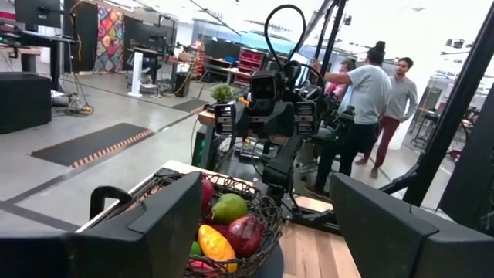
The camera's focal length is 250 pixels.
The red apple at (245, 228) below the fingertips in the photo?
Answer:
yes
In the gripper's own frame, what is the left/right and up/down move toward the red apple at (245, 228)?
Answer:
left: 17 mm, down: 296 mm
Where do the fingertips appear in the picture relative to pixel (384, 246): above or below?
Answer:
above
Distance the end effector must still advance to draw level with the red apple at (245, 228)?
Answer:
~335 mm
